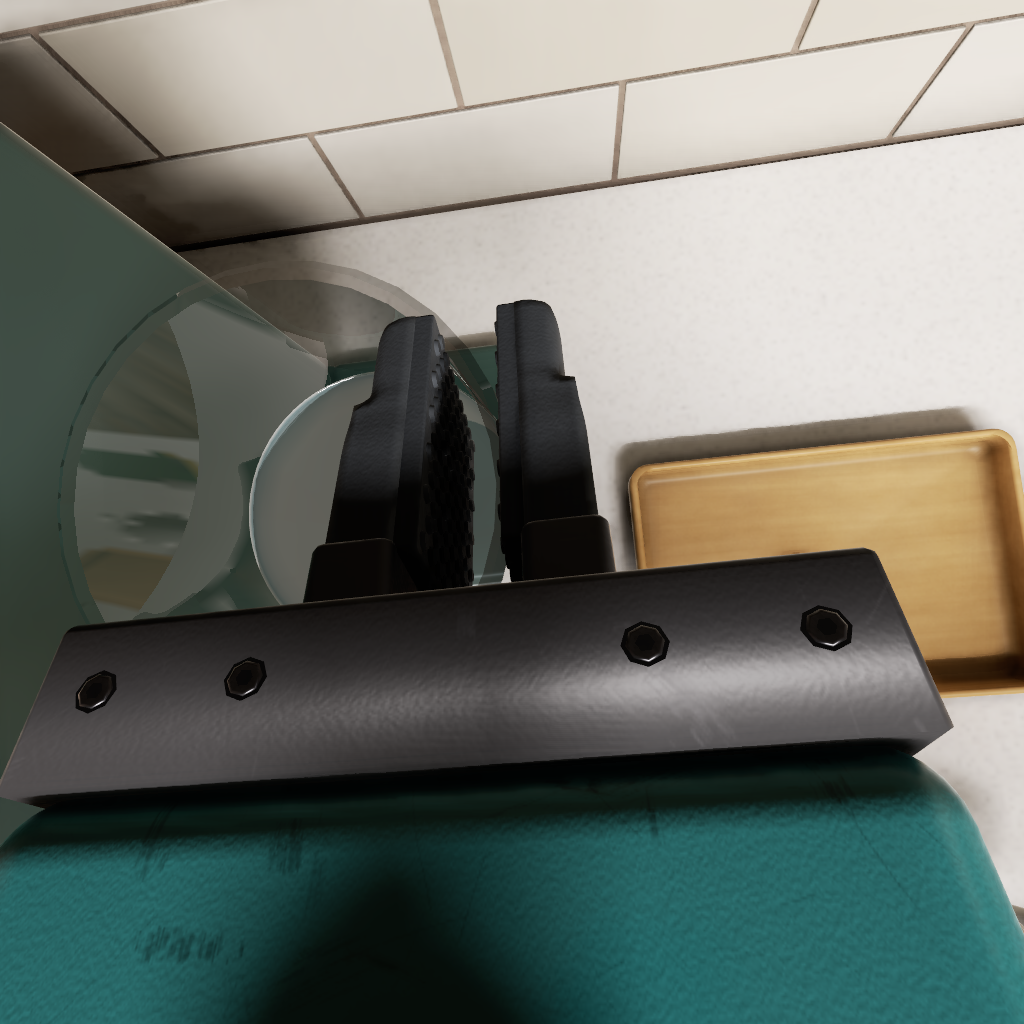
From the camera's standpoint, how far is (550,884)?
51 mm

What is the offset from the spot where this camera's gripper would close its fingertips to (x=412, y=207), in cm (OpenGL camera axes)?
(-5.3, 15.3, -23.6)

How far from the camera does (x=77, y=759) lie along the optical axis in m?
0.065

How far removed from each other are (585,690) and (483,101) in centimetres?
30.7

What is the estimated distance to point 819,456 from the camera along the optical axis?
32.6cm

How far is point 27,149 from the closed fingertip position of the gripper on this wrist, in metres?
0.135

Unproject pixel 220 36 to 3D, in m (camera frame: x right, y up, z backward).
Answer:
(-0.113, 0.185, -0.240)

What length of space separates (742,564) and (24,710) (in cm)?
15.6

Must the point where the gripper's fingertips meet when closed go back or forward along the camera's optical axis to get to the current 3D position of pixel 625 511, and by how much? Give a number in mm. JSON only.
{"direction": "forward", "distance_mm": 218}

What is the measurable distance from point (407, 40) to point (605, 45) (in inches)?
3.25

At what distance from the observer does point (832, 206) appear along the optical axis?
346mm

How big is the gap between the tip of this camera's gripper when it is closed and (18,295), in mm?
116

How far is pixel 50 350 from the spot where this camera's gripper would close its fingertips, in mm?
113

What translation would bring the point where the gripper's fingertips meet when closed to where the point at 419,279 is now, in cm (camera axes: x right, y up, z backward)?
(-4.9, 11.2, -24.1)

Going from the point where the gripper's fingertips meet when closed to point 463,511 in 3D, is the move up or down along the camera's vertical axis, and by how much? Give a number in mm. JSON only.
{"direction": "down", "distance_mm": 26}

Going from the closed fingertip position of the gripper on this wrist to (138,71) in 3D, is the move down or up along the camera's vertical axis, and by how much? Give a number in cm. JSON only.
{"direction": "up", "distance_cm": 15.3}

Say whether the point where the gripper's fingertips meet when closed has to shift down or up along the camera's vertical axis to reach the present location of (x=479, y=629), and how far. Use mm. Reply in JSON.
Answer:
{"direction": "down", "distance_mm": 39}

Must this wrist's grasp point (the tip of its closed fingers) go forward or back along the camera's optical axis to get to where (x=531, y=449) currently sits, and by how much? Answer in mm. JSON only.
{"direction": "back", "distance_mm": 39}

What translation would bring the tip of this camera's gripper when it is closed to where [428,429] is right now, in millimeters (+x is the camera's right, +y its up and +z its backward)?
(-7, -13, 30)

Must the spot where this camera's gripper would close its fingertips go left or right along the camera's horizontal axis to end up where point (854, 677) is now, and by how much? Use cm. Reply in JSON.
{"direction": "right", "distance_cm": 3.8}
